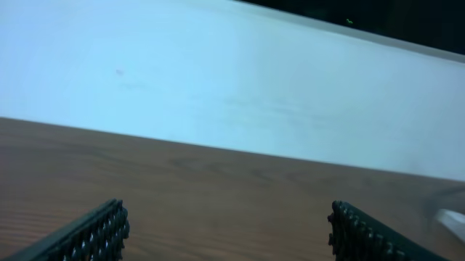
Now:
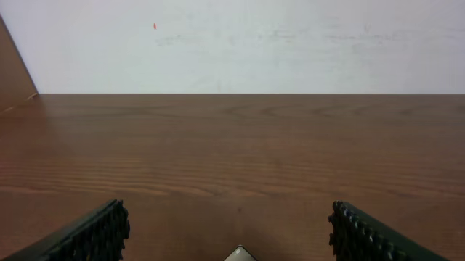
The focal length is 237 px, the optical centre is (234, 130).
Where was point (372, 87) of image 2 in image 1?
[304, 154]
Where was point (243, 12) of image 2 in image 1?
[203, 76]
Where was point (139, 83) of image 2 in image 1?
[90, 119]
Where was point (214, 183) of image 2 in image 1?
[150, 241]
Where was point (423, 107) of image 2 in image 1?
[341, 177]
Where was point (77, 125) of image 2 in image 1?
[9, 159]
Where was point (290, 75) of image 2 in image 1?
[238, 134]
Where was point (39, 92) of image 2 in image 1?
out of view
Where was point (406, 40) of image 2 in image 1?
[332, 122]
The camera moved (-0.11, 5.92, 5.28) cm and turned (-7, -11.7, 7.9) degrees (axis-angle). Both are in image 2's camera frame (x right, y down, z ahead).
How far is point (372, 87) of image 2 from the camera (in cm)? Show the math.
Same point in image 1: (304, 154)
Lens distortion: small
Without the rotation = (304, 154) rotated by (7, 11.7, -7.9) degrees = (361, 112)
Disparity in y = 112 - 87 = 25 px
Pixels from centre = 112 - 130 = -18 px
Depth = (focal length * move down - pixels from centre * move ahead) / disparity = (237 * 5.92 - (-18) * 5.28) / 25 = (1403.04 - (-95.04)) / 25 = 1498.08 / 25 = 59.9 cm
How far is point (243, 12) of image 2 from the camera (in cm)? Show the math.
Same point in image 1: (203, 76)
Lens distortion: small
Without the rotation = (203, 76) rotated by (7, 11.7, -7.9) degrees = (242, 47)
Disparity in y = 47 - 12 = 35 px
Pixels from centre = 47 - 130 = -83 px
Depth = (focal length * move down - pixels from centre * move ahead) / disparity = (237 * 5.92 - (-83) * 5.28) / 35 = (1403.04 - (-438.24)) / 35 = 1841.28 / 35 = 52.6 cm
